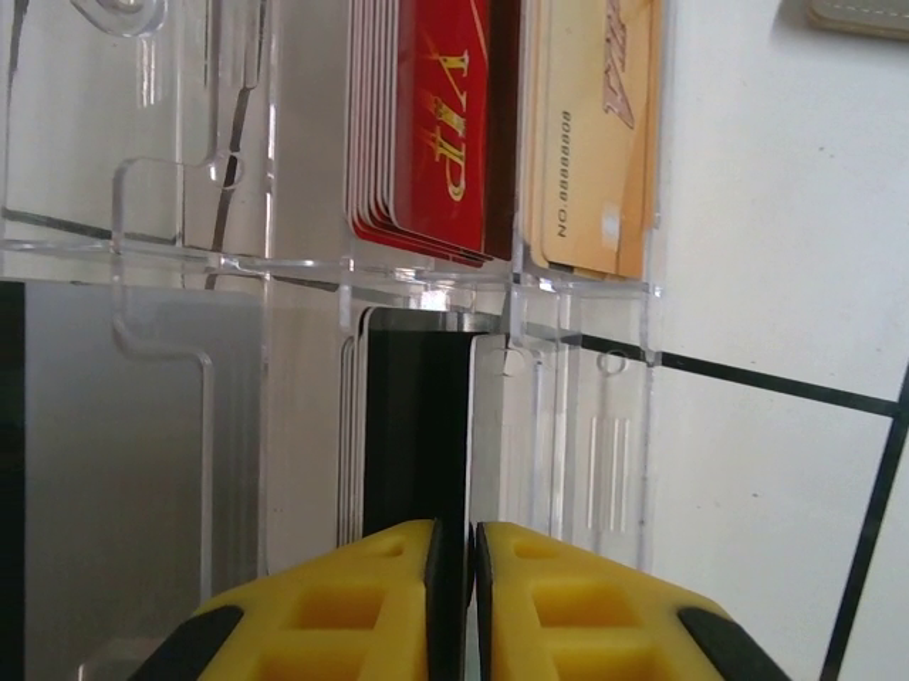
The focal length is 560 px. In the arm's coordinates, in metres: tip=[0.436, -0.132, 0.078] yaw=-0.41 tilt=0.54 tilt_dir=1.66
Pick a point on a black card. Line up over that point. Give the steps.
Black card: pixel (414, 427)
Going straight down, the gripper lands at: (460, 548)
Gap right in the image ~ -0.006 m
Gap up in the image ~ 0.020 m
Image right, in the arm's axes = (cos(yaw), sin(yaw)) = (cos(-0.41), sin(-0.41)) = (0.917, -0.399)
Image up, in the arm's axes = (-sin(yaw), cos(yaw)) = (0.399, 0.917)
Move = gap right * image right + gap up * image up = -0.006 * (0.917, -0.399) + 0.020 * (0.399, 0.917) = (0.002, 0.021) m
Goal = tip + move = (0.436, -0.132) + (0.002, 0.021) = (0.438, -0.111) m
Length of the move = sqrt(0.002**2 + 0.021**2) = 0.021 m
Lined up before moving (within 0.02 m)? 0.021 >= 0.02, so no
